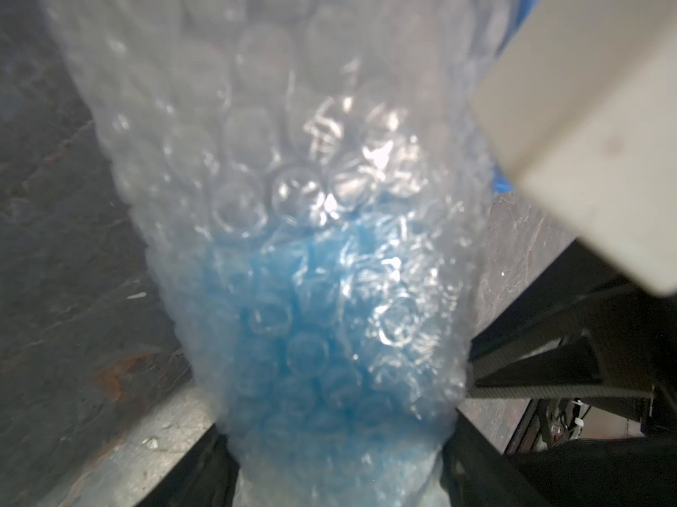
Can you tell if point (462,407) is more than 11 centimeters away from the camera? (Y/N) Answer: Y
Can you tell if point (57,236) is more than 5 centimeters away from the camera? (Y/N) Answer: Y
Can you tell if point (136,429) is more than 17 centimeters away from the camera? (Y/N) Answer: N
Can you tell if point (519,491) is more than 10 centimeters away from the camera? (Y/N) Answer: N
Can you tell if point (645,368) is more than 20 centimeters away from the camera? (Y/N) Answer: N
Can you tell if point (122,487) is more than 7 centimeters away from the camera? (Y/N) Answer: Y
